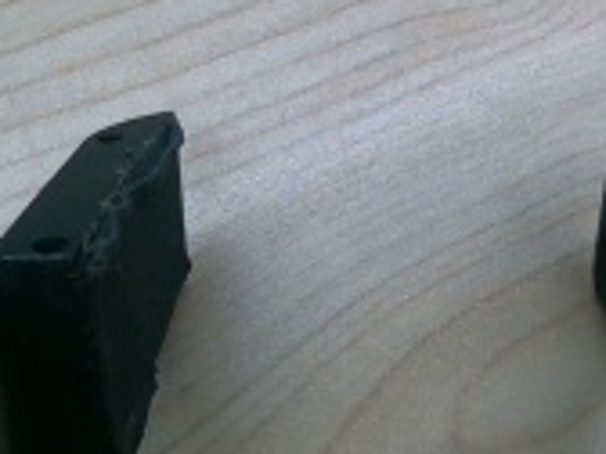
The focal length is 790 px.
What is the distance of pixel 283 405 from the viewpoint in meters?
0.100

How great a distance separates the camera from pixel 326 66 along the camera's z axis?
0.121 meters

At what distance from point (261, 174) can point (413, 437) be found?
4.2 centimetres

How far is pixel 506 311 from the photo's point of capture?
0.104 metres

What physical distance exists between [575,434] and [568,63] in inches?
2.24

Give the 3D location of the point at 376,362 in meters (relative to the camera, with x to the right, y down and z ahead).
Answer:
(0.010, 0.017, 0.102)

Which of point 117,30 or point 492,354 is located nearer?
point 492,354

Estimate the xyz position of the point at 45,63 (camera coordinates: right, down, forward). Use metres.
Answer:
(-0.040, -0.026, 0.122)

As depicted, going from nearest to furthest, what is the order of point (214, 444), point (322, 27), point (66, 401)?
point (66, 401) < point (214, 444) < point (322, 27)

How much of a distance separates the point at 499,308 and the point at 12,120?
0.076 metres

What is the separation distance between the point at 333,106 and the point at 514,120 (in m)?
0.027

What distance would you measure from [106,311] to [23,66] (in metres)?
0.065

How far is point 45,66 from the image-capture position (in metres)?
0.122

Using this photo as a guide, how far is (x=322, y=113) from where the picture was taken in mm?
117

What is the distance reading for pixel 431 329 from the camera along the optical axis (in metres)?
0.103

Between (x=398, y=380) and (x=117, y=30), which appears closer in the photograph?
(x=398, y=380)

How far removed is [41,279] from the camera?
0.068 metres

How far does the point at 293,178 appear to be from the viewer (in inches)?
4.45

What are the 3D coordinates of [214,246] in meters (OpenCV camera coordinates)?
(-0.012, 0.003, 0.109)

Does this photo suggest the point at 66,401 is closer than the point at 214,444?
Yes

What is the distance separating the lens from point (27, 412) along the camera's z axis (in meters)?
0.074

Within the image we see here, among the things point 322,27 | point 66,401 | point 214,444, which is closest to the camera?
point 66,401

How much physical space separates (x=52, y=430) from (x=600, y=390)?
0.066m
